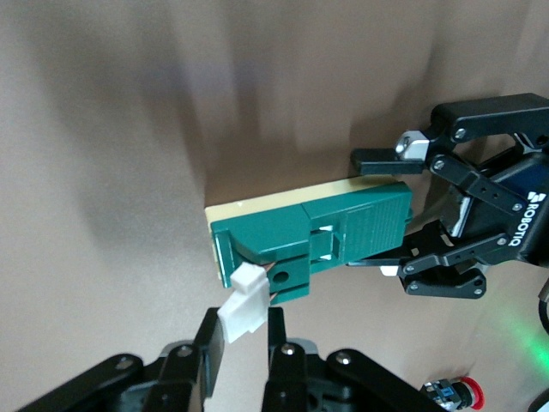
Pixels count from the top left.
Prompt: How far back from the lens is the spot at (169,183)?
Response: Roughly 0.176 m.

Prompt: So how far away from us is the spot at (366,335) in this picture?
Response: Estimated at 0.318 m.

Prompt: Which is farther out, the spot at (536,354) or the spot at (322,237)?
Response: The spot at (536,354) is farther.

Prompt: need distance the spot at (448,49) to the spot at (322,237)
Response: ~0.127 m

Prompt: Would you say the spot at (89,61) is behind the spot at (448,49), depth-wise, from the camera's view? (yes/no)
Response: No

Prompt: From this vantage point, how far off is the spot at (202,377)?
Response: I'd estimate 0.109 m.

